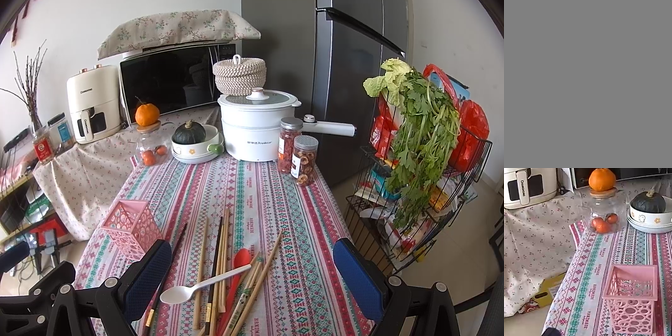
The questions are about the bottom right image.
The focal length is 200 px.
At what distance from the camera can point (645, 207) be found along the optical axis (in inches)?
20.64

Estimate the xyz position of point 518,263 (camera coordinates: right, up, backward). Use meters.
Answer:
(-0.280, -0.038, -0.740)

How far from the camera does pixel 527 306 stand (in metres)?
0.790

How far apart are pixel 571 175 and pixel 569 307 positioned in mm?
446

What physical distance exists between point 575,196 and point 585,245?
24.1cm

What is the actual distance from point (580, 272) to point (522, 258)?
37.0 cm

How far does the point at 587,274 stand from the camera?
1.484 feet

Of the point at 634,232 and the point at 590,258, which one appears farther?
the point at 634,232

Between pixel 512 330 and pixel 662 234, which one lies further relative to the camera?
pixel 512 330

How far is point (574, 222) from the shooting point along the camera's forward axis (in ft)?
2.448

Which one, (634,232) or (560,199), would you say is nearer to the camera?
(634,232)

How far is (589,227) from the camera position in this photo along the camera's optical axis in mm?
625

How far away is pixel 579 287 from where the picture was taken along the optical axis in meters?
0.424

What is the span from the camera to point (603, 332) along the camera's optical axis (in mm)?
322

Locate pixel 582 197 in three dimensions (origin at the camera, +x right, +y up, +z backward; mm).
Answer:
(-28, 202, -707)

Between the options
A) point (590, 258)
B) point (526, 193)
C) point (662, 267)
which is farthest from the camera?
point (526, 193)

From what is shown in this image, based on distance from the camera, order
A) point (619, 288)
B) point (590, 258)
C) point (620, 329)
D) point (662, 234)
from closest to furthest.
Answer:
1. point (620, 329)
2. point (619, 288)
3. point (590, 258)
4. point (662, 234)

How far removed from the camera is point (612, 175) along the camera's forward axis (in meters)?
0.540

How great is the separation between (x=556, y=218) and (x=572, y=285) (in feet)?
1.176

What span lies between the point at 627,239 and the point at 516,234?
1.356 ft

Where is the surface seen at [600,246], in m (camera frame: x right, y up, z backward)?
(0.035, 0.014, -0.541)

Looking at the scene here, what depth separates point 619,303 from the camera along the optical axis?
0.884 ft

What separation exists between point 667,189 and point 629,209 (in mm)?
299
